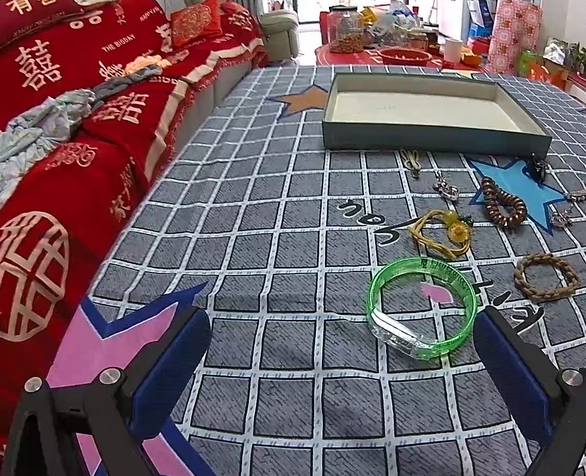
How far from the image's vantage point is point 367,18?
139.2 centimetres

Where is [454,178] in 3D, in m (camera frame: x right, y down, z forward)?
(0.164, -0.060, 0.291)

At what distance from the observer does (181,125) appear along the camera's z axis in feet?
3.805

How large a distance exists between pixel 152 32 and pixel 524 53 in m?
2.886

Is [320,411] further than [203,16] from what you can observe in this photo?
No

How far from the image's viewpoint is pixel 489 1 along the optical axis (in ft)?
6.727

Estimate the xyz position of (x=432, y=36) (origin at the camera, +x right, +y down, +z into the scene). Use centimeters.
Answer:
(61.1, -92.7, 113.5)

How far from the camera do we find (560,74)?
4.800 feet

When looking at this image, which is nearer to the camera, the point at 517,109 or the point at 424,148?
the point at 424,148

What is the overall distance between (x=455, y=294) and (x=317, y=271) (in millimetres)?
102

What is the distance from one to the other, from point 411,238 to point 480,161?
0.523ft

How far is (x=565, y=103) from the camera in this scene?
0.437m

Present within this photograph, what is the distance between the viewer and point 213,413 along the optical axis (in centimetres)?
16.6

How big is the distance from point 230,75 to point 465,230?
1870mm

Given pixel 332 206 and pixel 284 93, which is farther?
pixel 284 93

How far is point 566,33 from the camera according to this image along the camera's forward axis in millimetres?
1507

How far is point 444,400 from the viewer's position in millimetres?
149
